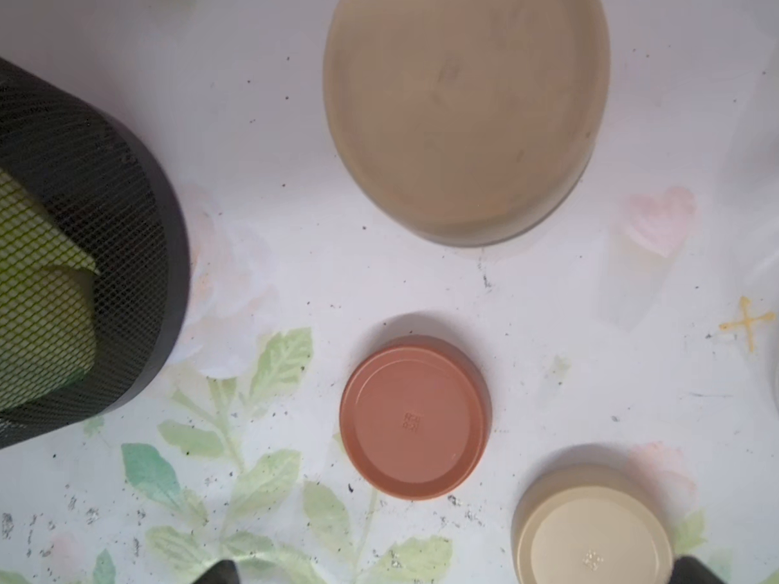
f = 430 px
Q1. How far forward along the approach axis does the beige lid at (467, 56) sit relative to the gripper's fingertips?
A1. about 7.9 cm

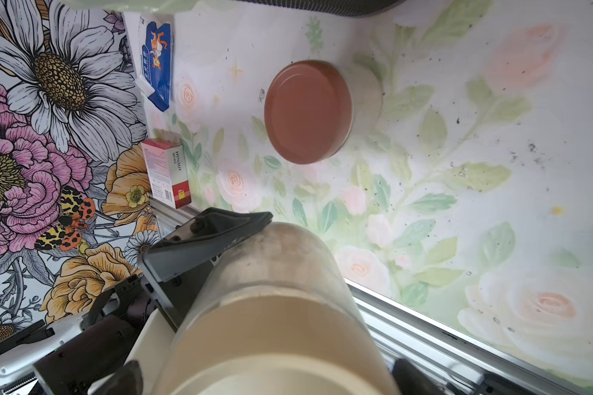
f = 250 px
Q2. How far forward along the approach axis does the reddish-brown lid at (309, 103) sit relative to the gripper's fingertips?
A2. about 17.6 cm

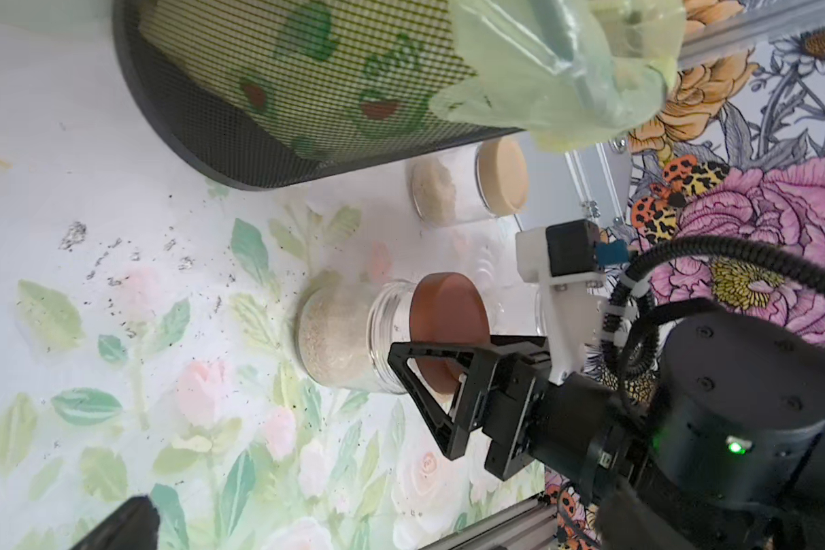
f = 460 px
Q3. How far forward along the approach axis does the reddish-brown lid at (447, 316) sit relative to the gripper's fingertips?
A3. about 21.0 cm

